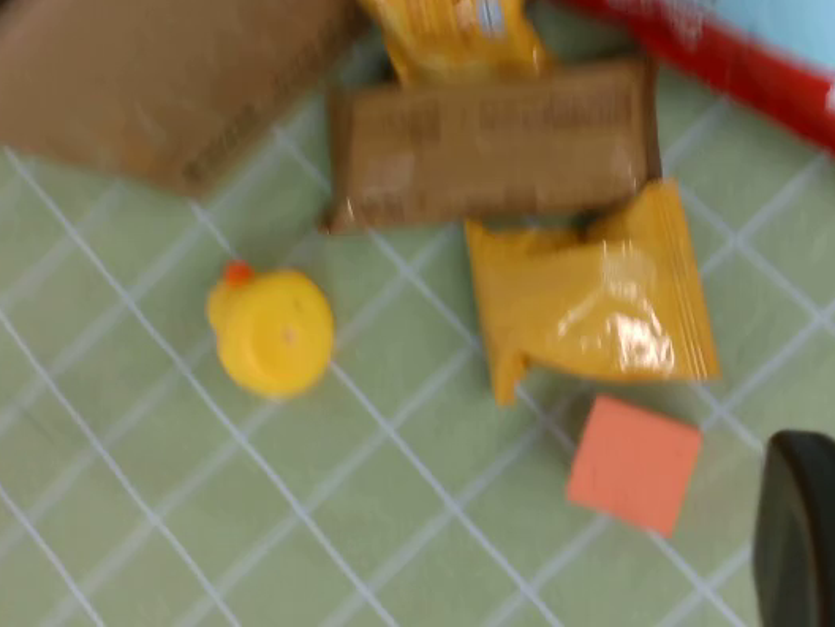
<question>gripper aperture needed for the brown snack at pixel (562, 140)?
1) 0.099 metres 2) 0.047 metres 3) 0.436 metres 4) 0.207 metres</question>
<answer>2</answer>
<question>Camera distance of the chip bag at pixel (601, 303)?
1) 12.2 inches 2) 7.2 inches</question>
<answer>1</answer>
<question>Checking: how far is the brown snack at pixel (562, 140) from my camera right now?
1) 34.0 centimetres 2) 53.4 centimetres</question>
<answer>1</answer>
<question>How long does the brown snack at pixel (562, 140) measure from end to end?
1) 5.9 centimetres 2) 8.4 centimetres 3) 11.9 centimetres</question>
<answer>3</answer>
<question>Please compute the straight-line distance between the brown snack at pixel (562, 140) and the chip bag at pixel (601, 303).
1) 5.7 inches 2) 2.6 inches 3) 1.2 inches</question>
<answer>2</answer>
